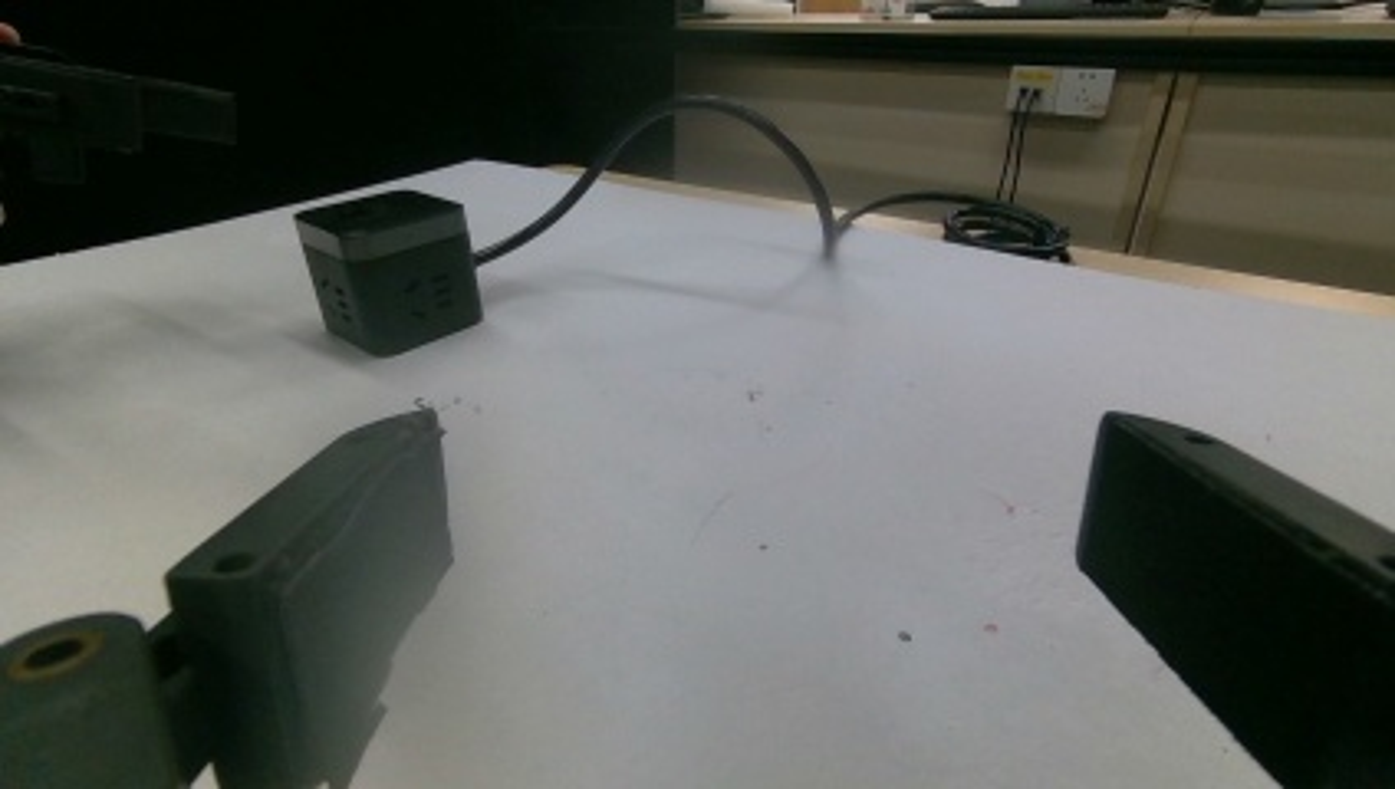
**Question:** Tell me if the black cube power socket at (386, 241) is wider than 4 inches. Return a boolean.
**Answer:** false

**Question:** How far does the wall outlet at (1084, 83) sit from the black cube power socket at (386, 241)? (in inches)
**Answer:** 52.0 inches

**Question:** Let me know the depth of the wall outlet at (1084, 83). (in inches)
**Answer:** 48.6 inches

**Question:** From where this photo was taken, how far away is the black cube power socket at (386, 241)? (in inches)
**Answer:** 11.7 inches

